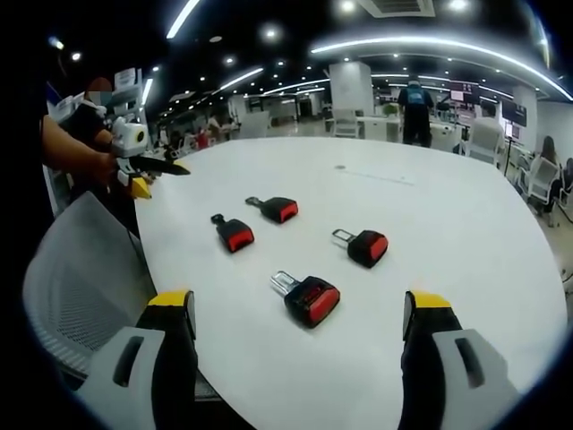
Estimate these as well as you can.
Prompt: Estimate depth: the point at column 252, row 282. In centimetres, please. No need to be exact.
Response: 25

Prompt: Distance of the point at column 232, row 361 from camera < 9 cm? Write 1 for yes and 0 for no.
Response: 0

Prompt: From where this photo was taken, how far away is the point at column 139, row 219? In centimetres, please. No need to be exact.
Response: 50

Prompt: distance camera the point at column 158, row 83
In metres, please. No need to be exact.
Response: 3.40

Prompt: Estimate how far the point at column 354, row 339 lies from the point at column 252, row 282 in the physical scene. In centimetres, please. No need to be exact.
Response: 16

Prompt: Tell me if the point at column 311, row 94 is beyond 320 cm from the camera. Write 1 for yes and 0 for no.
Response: 1

